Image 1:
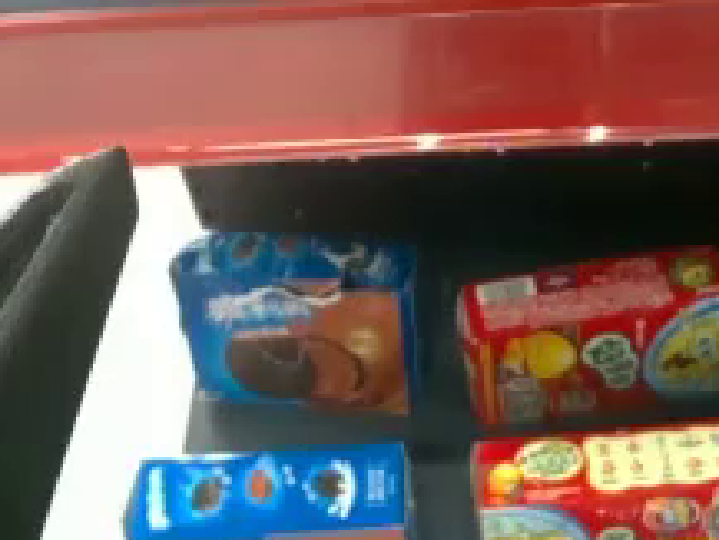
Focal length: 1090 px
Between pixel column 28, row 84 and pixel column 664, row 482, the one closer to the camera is pixel column 28, row 84.
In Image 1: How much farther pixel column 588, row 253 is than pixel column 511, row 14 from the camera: 37 cm.
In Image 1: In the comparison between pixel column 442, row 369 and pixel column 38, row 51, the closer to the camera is pixel column 38, row 51.
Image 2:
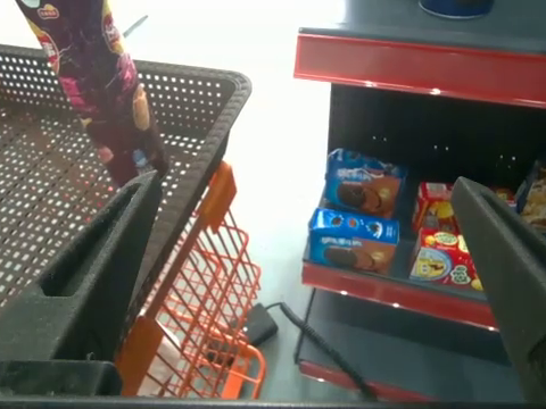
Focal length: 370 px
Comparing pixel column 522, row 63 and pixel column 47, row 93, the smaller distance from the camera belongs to pixel column 522, row 63.
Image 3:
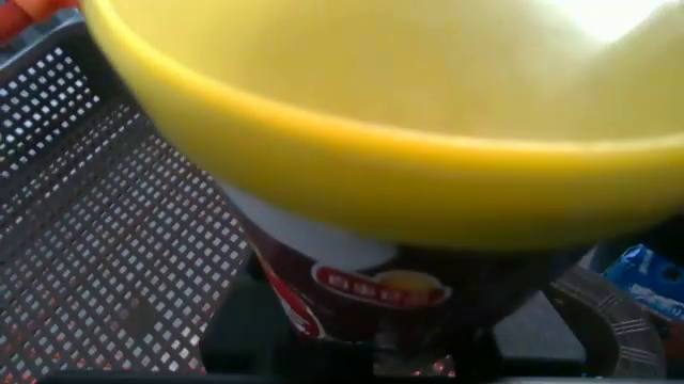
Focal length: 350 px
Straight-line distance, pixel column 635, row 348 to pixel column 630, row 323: 1 cm.
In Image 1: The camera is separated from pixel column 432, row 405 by 61 cm.
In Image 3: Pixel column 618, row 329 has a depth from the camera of 16 cm.
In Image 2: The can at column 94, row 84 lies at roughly 30 cm from the camera.
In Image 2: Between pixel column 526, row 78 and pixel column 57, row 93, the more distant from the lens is pixel column 57, row 93.
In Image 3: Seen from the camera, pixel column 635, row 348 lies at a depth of 16 cm.
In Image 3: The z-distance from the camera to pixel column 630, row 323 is 16 cm.
